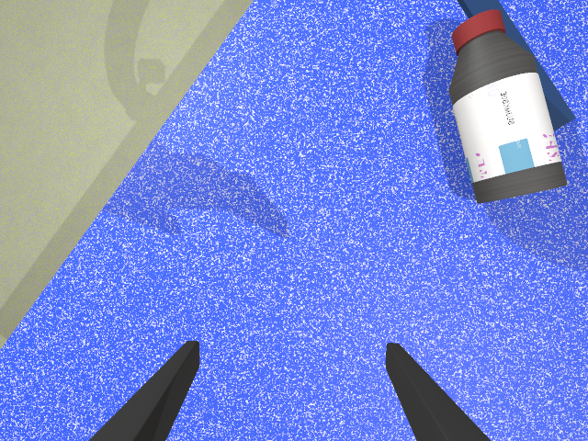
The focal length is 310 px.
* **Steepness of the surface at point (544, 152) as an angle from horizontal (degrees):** 9
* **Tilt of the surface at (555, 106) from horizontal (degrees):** 0
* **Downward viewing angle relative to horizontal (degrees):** 87
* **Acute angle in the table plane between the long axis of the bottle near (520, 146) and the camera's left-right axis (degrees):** 77
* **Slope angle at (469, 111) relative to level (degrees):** 69
